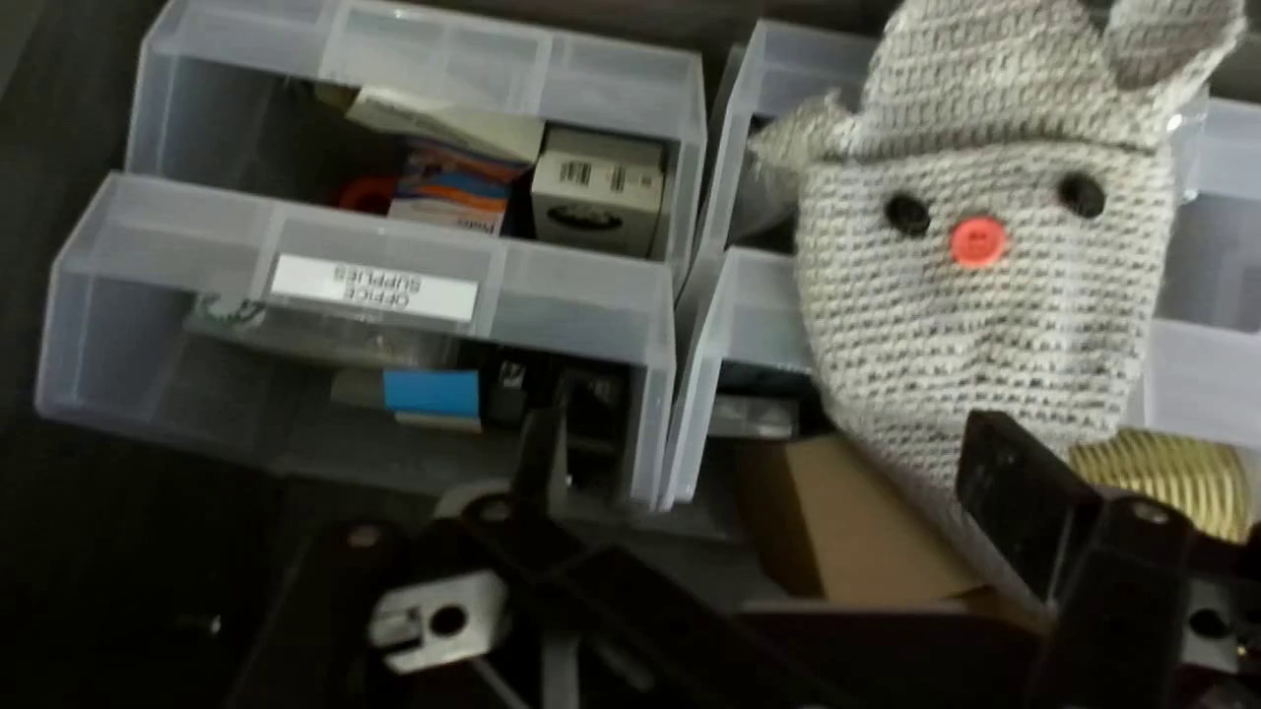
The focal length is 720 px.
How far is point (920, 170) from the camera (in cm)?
28.2
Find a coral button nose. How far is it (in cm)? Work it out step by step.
Location: (979, 243)
Endpoints: (974, 217), (982, 267)
Span in the image = √((982 - 974)² + (267 - 217)²) = 51 px
Actual span ≈ 2.0 cm
Distance = focal length × actual span / span in the image = 720 × 2.0 / 51 = 28.2 cm
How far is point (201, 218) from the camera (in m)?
0.33
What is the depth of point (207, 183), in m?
0.40
